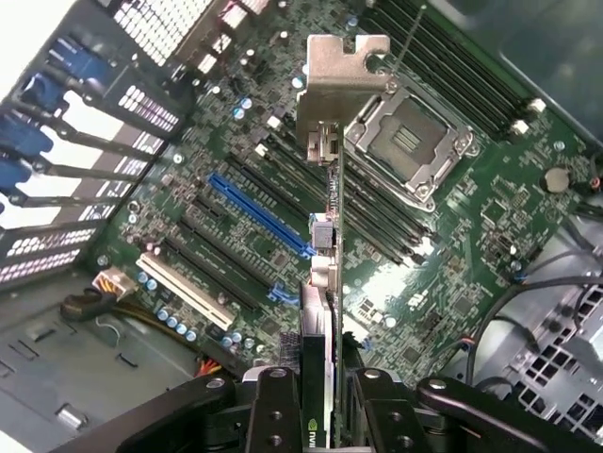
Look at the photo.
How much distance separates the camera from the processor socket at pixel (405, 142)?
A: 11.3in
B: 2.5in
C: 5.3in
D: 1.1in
A
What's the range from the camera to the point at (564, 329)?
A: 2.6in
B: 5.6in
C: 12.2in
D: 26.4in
C
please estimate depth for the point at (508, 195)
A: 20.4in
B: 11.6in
B
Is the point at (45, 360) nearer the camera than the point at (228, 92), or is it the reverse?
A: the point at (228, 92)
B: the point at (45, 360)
B
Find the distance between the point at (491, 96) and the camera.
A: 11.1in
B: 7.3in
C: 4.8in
A
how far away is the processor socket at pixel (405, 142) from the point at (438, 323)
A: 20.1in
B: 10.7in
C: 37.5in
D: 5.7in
D
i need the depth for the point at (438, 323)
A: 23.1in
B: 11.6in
B
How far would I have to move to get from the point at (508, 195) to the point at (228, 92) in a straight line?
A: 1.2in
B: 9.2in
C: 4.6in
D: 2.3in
B
